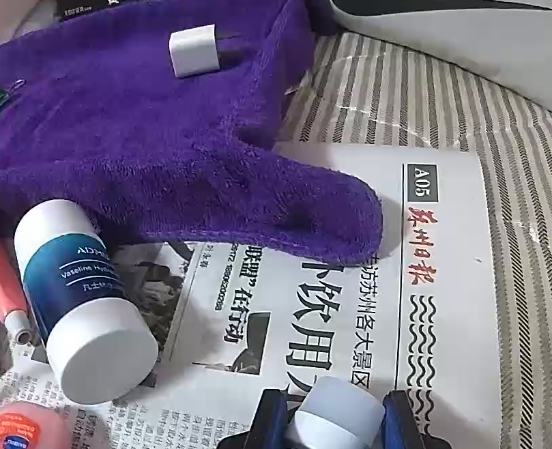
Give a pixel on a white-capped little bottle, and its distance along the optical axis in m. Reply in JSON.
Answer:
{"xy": [78, 295], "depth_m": 0.119}

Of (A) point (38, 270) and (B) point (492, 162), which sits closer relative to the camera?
(A) point (38, 270)

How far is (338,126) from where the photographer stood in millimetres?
210

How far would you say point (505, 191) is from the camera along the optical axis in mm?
170

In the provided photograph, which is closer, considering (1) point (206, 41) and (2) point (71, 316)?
(2) point (71, 316)

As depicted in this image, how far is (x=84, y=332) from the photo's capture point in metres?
0.109

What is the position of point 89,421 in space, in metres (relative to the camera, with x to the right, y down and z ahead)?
(-0.067, 0.064, 0.124)

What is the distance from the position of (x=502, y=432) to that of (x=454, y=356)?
3.0 centimetres

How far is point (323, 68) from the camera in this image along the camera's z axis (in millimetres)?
255

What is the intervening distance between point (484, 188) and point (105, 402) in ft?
0.548

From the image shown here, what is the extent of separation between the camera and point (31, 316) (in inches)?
5.98

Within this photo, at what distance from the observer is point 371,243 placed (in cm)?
14.5

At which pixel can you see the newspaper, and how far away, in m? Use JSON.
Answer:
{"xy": [448, 269], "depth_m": 0.139}

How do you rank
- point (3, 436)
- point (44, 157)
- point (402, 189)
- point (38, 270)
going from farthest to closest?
1. point (44, 157)
2. point (402, 189)
3. point (38, 270)
4. point (3, 436)

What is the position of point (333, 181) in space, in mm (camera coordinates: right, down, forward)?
(19, -15, 141)

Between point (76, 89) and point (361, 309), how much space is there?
264mm

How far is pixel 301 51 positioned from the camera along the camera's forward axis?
23.5 cm

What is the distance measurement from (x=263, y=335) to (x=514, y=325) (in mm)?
88

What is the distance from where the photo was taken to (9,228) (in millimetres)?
184
